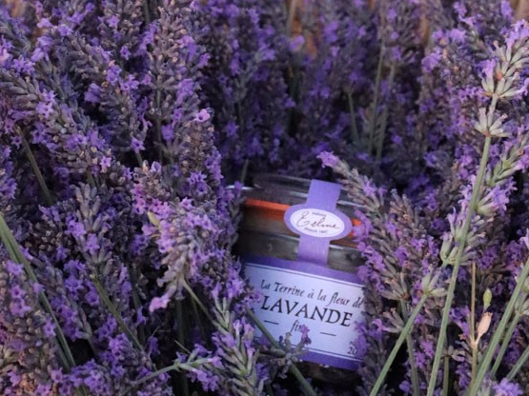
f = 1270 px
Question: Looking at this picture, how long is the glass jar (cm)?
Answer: approximately 10.8 cm

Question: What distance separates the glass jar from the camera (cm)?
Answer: approximately 63.6 cm

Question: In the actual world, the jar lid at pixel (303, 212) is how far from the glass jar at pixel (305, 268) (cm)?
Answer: approximately 2.8 cm

